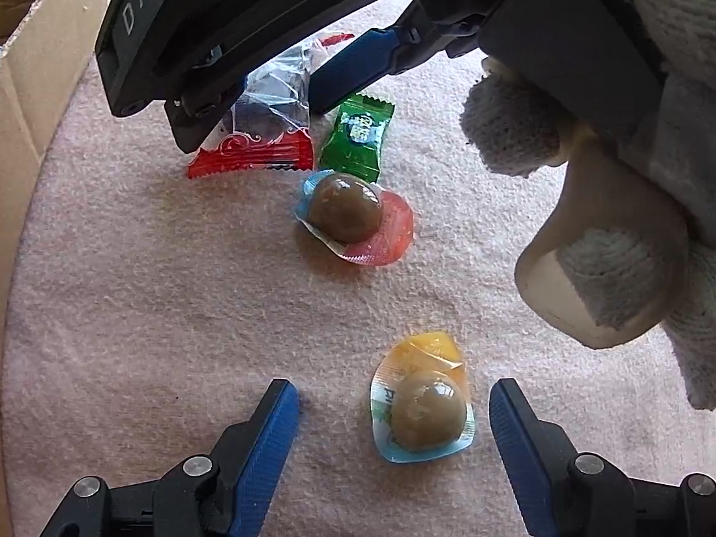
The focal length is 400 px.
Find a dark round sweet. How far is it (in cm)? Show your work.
Location: (343, 207)
Endpoints: (331, 238), (361, 180)
Span in the image = sqrt((361 - 331)^2 + (238 - 180)^2) = 65 px
Real span ≈ 2.4 cm
Depth = focal length * real span / span in the image = 400 * 2.4 / 65 = 14.8 cm
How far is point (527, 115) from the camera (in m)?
0.068
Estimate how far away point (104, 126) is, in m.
0.132
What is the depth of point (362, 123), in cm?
16.4
